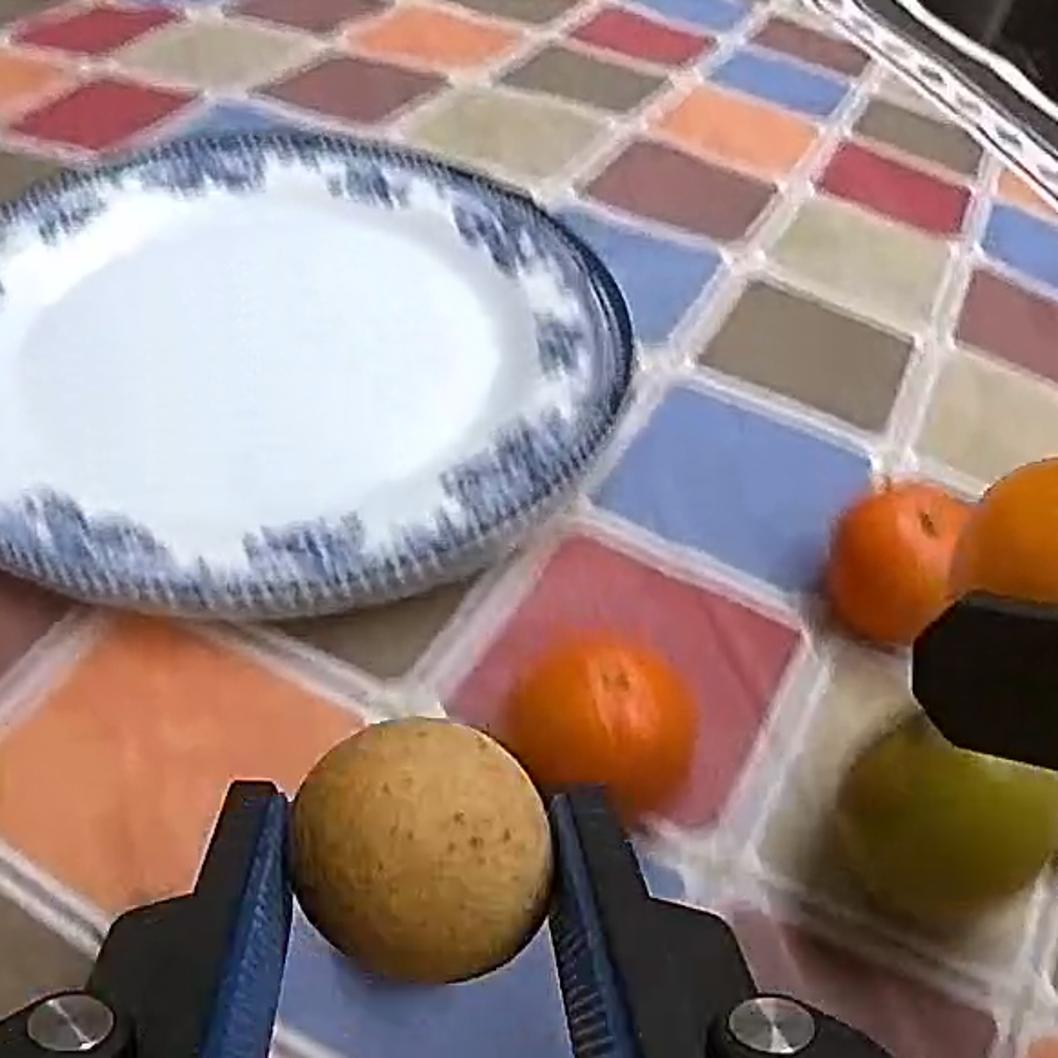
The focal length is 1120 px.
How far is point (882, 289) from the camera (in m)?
0.375
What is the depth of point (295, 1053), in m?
0.188
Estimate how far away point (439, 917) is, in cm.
10.4
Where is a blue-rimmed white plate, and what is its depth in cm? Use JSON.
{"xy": [213, 377], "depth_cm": 31.1}
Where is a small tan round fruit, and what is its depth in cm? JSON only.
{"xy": [415, 837], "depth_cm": 10.5}
